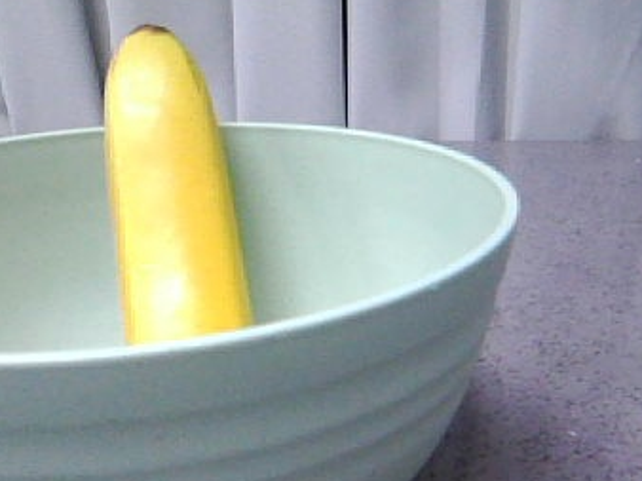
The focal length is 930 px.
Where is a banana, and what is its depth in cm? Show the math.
Pixel: (168, 173)
Edges: (108, 190), (229, 171)
Apparent size = √((229 - 108)² + (190 - 171)²) = 122 px
Actual size ≈ 3.8 cm
Depth = focal length × actual size / apparent size = 930 × 3.8 / 122 = 29.0 cm
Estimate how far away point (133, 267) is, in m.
0.284
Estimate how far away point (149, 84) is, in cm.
29.7
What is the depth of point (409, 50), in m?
0.717
